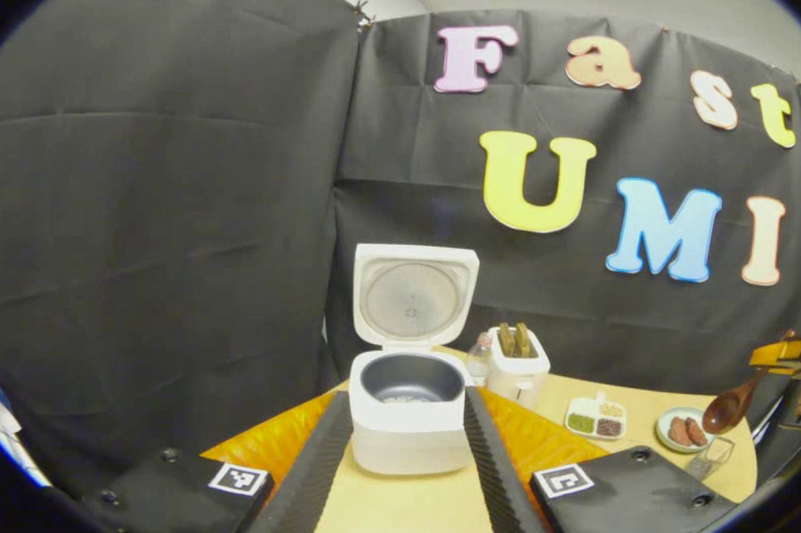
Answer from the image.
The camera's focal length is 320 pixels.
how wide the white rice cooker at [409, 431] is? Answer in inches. 9.6 in
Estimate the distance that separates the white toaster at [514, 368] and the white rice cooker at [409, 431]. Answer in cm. 33.2 cm
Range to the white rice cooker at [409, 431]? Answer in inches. 17.3 in
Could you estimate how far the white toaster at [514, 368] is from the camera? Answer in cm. 66.6 cm
